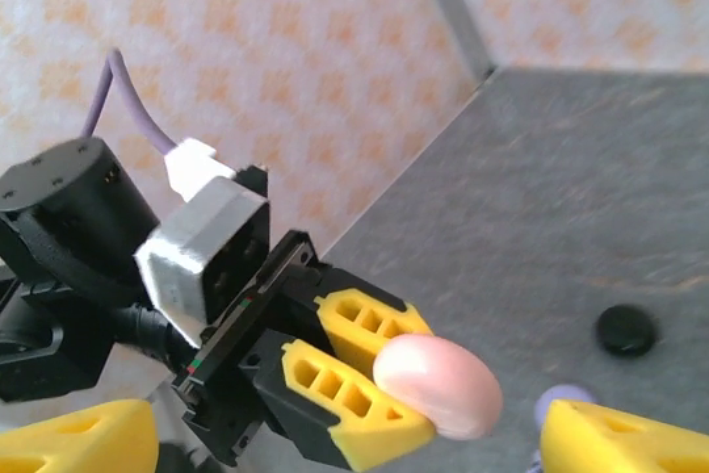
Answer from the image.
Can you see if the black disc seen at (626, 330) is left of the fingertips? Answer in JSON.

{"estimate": false}

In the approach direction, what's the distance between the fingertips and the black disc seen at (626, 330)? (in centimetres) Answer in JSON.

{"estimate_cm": 28.2}

